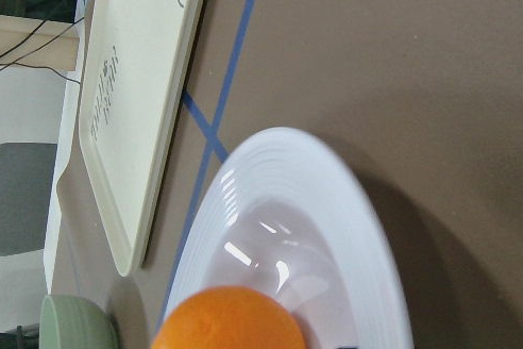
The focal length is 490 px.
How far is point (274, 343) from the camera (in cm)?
18.8
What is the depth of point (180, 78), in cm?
35.5
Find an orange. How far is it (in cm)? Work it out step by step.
Pixel: (230, 326)
Edge pixels: (163, 326), (298, 326)
Apparent size = 298 - 163 = 135 px
Actual size: about 5.3 cm
Distance = focal length * actual size / apparent size = 490 * 5.3 / 135 = 19.2 cm
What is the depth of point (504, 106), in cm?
15.5
